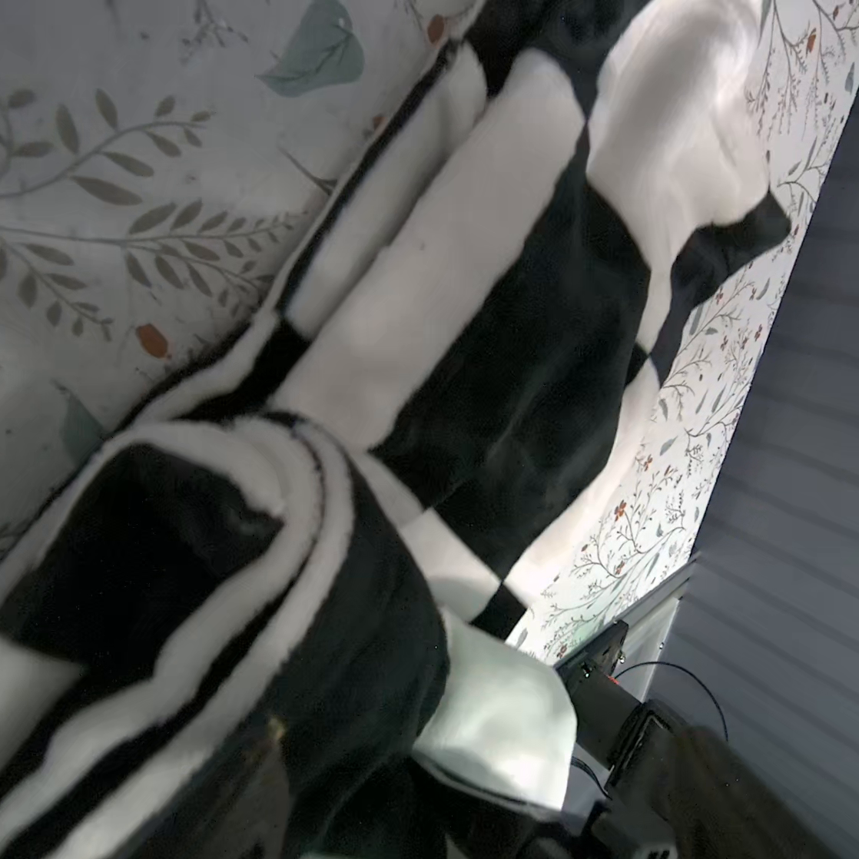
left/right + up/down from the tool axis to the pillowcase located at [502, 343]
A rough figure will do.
1 centimetre right; 4 centimetres up
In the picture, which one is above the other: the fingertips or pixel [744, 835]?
the fingertips
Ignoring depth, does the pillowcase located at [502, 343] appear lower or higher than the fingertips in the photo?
higher
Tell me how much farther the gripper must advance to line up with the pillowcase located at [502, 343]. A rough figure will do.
approx. 13 centimetres
